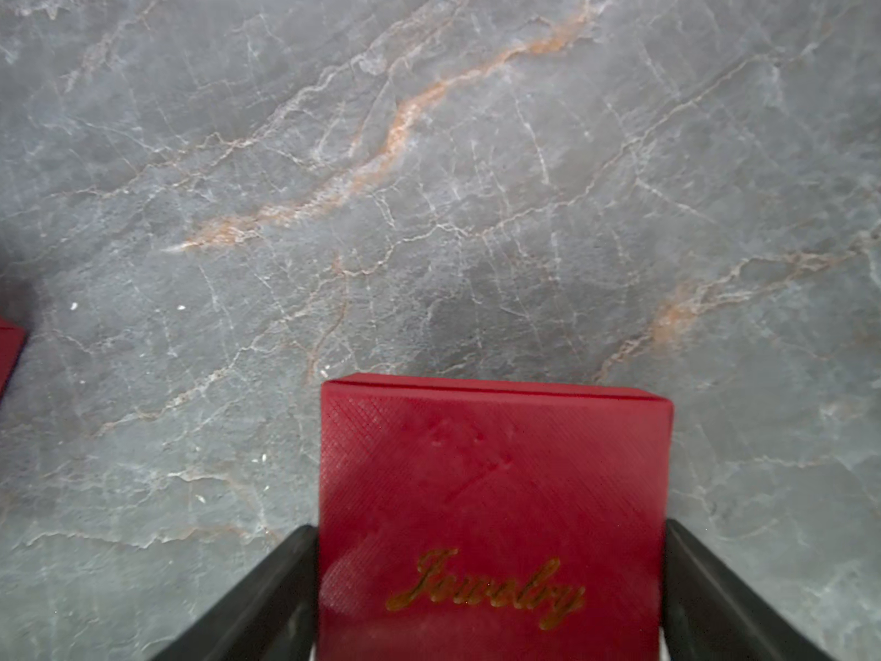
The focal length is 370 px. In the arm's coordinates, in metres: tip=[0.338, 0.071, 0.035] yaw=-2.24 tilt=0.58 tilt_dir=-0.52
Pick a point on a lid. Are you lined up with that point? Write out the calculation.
Lid: pixel (494, 487)
Spot straight below the gripper: (490, 539)
Gap right in the picture ≈ 0.002 m
Gap up in the picture ≈ 0.015 m
Picture right, in the arm's axes = (cos(yaw), sin(yaw)) = (cos(-2.24), sin(-2.24)) = (-0.620, -0.784)
Picture up, in the arm's axes = (-sin(yaw), cos(yaw)) = (0.784, -0.620)
Move = gap right × picture right + gap up × picture up = 0.002 × (-0.620, -0.784) + 0.015 × (0.784, -0.620) = (0.011, -0.011) m
New position = tip + move = (0.338, 0.071) + (0.011, -0.011) = (0.349, 0.060) m
Length of the move = √(0.011² + (-0.011)²) = 0.016 m
Lined up (within 0.02 m)? 0.016 < 0.02, so yes
